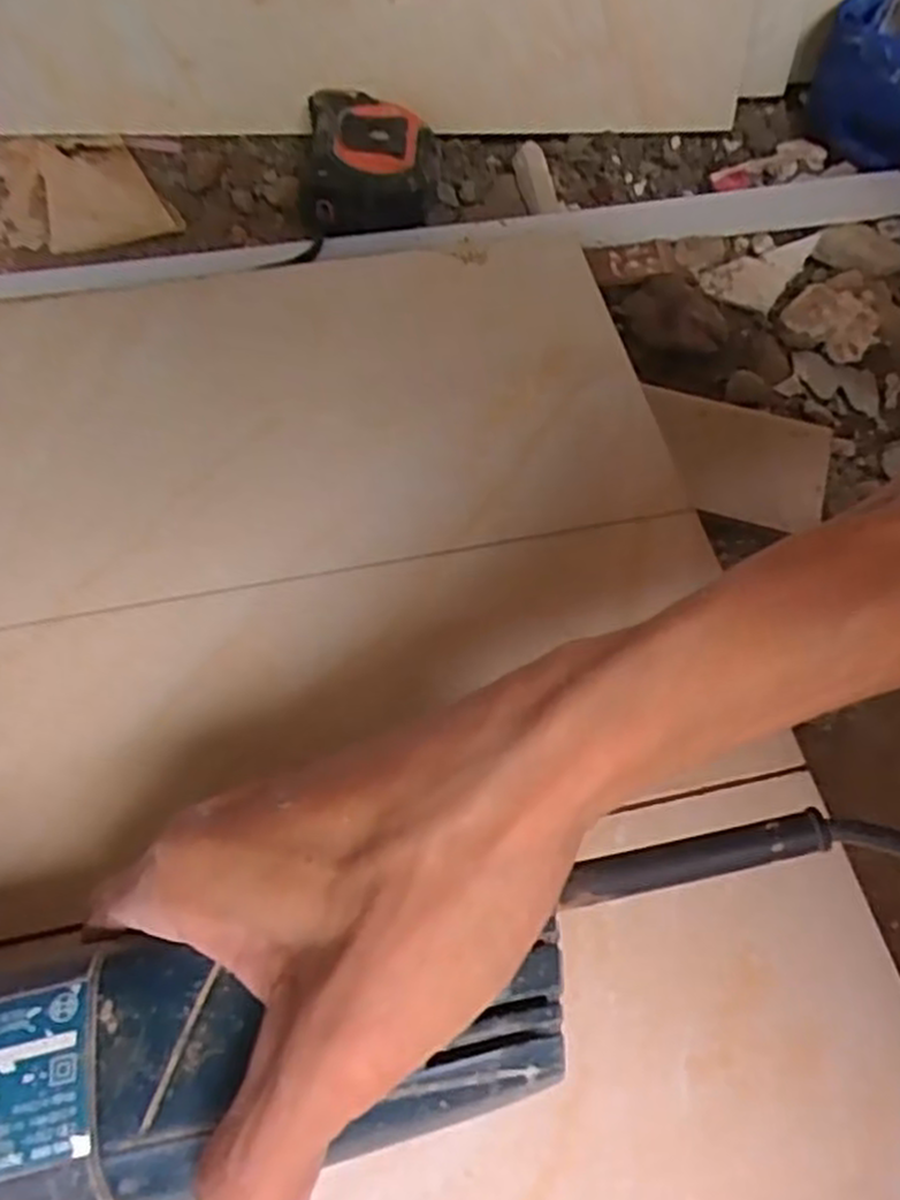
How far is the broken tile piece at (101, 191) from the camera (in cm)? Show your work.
Edge pixels: (47, 223), (183, 224)
True size ≈ 8.5 cm
Size in the image = √((183 - 47)² + (224 - 223)²) = 136 px
Focal length ≈ 810 px
Depth = focal length · true size / size in the image = 810 · 8.5 / 136 = 50.6 cm
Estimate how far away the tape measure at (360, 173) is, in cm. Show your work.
Edge pixels: (361, 91), (361, 234)
True size ≈ 8.9 cm
Size in the image = 234 - 91 = 143 px
Depth = focal length · true size / size in the image = 810 · 8.9 / 143 = 50.4 cm
